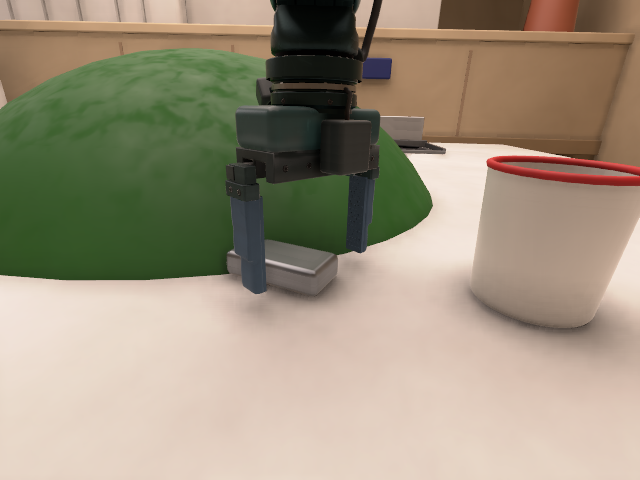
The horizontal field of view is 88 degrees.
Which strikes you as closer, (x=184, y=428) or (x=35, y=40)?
(x=184, y=428)

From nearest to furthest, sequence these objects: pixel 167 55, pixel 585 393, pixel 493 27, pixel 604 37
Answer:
pixel 585 393
pixel 167 55
pixel 604 37
pixel 493 27

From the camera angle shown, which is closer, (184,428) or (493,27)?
(184,428)

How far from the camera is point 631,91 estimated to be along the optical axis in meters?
1.68

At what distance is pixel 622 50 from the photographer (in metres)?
1.71

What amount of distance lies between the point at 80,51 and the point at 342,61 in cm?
222.9

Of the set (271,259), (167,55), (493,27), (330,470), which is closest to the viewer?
(330,470)

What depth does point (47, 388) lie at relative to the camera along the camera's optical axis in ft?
0.59

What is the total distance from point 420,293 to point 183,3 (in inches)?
92.68

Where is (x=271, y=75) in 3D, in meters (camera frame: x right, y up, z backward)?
(-0.033, 0.111, -0.224)

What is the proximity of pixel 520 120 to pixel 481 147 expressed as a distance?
1.530 ft

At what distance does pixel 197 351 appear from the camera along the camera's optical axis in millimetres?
211

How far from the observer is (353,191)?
314 mm

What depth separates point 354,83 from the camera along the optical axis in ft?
0.77

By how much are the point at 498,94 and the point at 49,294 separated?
2.11 m

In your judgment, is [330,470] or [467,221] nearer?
[330,470]

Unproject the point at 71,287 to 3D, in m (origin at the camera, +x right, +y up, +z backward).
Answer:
(-0.211, -0.040, -0.281)

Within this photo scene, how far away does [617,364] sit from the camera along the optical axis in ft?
0.69

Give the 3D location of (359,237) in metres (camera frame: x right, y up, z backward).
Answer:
(0.038, 0.002, -0.323)

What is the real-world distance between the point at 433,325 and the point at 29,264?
35.0cm

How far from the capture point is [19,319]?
0.24 meters

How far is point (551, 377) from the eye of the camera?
0.20m

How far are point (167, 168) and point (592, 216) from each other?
34.9 centimetres
